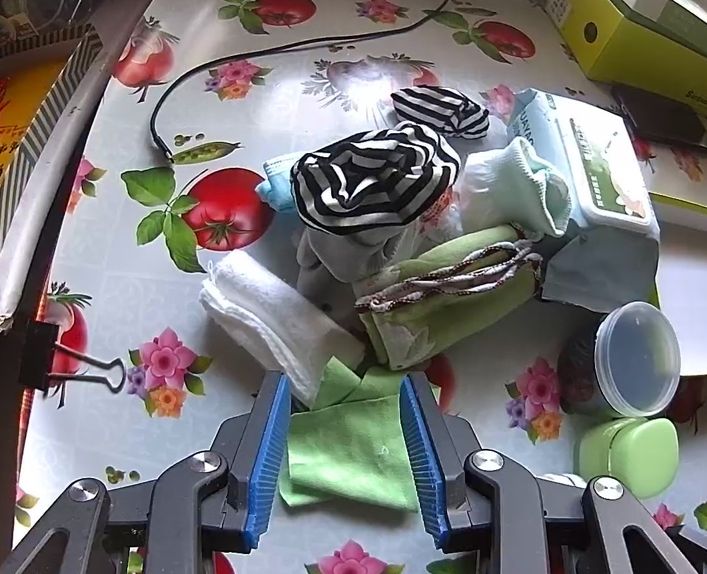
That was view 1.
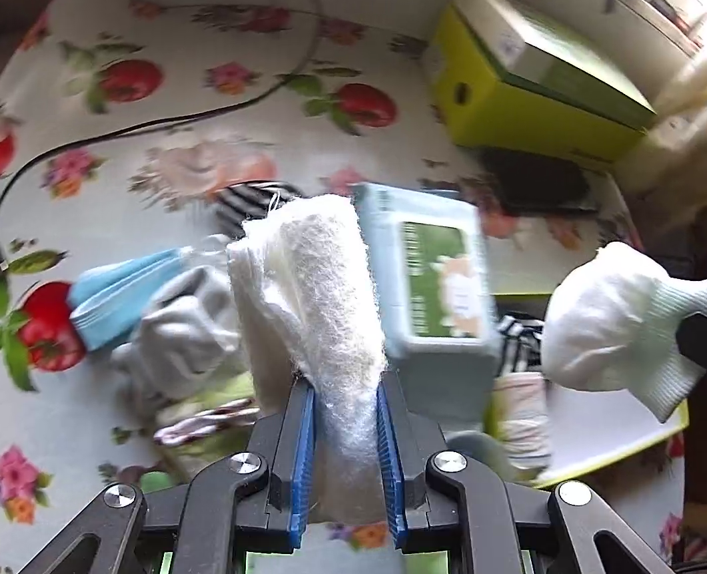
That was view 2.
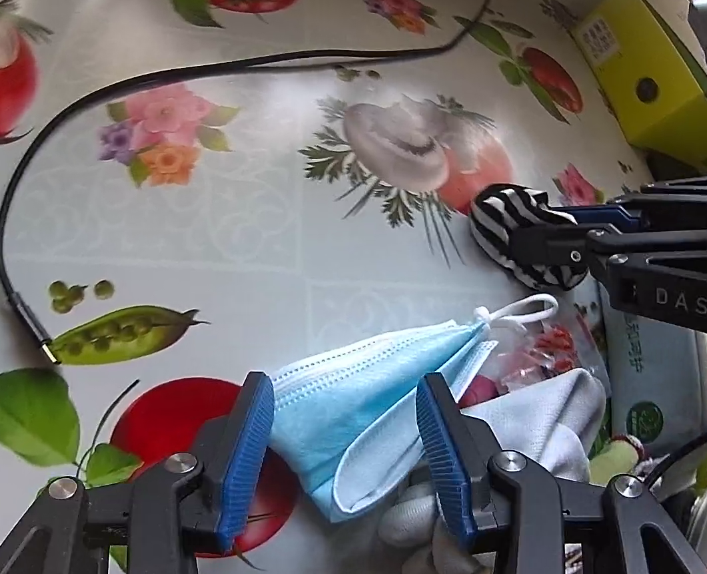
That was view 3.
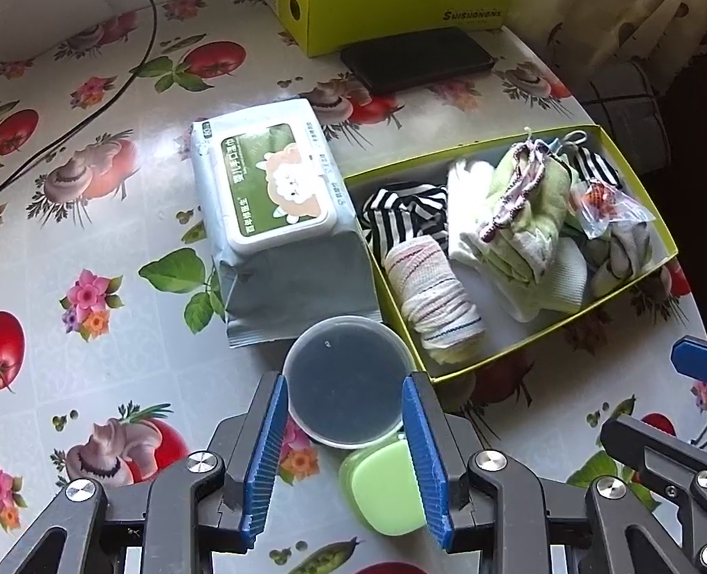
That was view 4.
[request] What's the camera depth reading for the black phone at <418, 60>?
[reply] 376 mm
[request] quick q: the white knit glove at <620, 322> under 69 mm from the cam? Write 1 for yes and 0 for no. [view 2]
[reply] 0
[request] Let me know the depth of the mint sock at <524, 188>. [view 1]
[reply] 213 mm
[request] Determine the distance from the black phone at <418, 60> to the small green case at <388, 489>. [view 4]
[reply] 389 mm
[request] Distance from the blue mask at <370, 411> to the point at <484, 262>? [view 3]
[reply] 100 mm
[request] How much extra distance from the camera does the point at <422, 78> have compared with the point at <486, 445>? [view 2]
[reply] 217 mm
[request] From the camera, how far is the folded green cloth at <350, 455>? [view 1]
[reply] 223 mm
